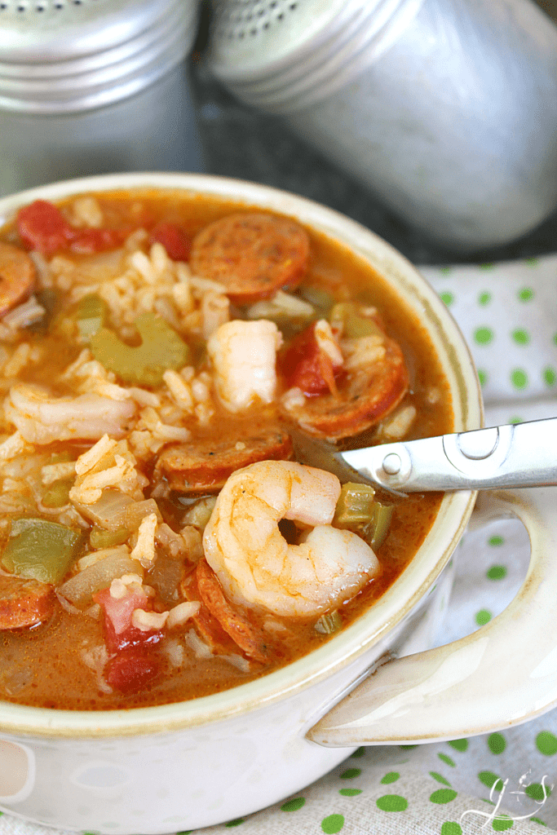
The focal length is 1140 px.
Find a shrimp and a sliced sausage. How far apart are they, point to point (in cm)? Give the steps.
Shrimp: pixel (271, 554), depth ~ 24.5 cm
Sliced sausage: pixel (218, 459), depth ~ 26.9 cm
Difference across the image ~ 2.3 cm
Depth difference = 26.9 - 24.5 = 2.4 cm
Distance = sqrt(difference across the image**2 + depth difference**2) = sqrt(2.3**2 + 2.4**2) = 3.3 cm
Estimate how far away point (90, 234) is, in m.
0.33
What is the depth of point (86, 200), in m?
0.34
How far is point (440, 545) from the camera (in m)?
0.25
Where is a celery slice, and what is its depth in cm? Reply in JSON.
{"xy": [143, 354], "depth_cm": 29.7}
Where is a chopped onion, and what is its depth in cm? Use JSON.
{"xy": [97, 579], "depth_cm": 25.3}
